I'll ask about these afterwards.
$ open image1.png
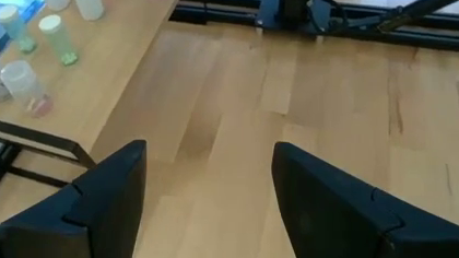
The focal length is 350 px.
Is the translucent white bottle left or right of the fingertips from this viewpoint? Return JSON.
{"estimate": "left"}
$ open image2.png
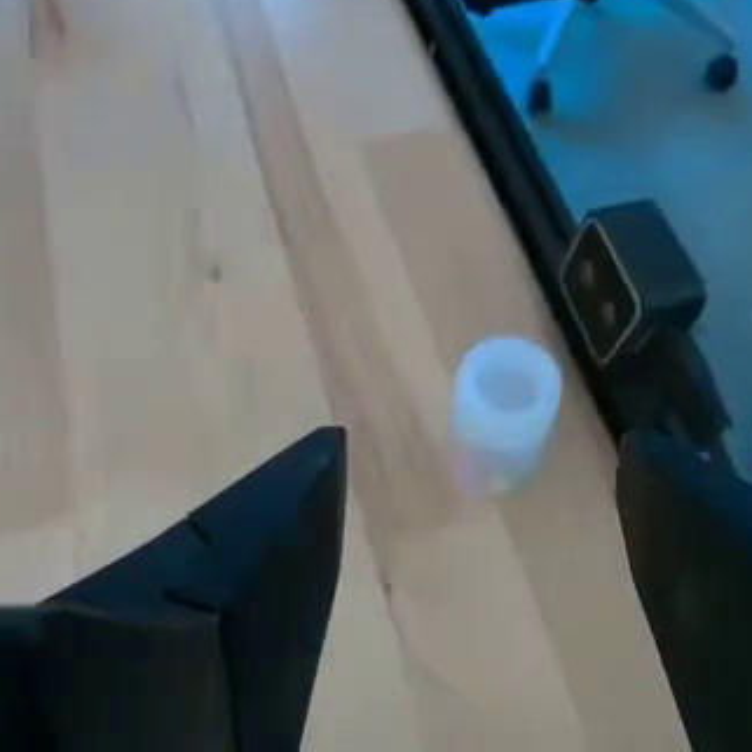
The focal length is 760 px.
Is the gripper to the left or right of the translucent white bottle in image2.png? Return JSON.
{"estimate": "left"}
